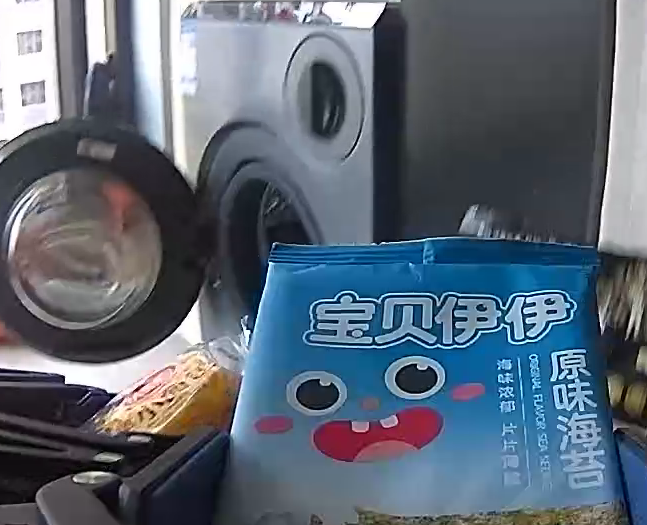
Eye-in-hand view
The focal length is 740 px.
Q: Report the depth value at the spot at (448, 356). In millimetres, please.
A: Approximately 147 millimetres.
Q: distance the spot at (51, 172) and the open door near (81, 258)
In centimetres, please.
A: About 18.0 centimetres apart.
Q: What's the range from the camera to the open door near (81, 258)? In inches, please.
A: I'd estimate 55.3 inches.
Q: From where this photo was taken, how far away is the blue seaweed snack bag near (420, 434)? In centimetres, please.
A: That's 13.5 centimetres.
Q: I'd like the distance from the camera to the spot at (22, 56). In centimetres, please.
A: Maybe 198.8 centimetres.
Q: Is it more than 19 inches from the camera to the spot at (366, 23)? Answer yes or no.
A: yes
